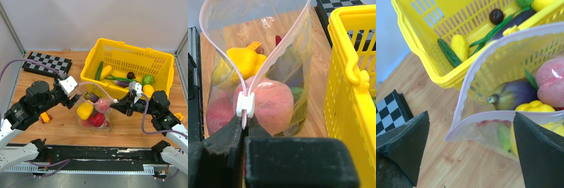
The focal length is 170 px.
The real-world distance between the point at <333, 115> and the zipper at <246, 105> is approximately 25.7 centimeters.
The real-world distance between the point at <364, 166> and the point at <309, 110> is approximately 24.6 centimeters.
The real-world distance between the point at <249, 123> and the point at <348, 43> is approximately 17.2 centimeters.
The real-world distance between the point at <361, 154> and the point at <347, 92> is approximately 7.9 centimeters.
